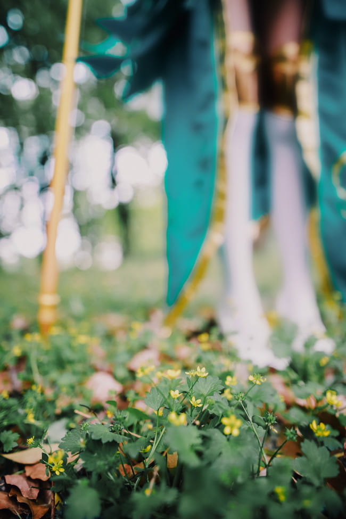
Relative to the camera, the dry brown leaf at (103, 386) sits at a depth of 24.7 cm.
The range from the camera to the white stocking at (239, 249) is 34.3 cm.
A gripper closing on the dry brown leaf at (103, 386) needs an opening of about 2.1 cm.
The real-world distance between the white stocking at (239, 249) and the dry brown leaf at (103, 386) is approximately 17.5 cm.
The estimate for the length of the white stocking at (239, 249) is 23.4 cm.
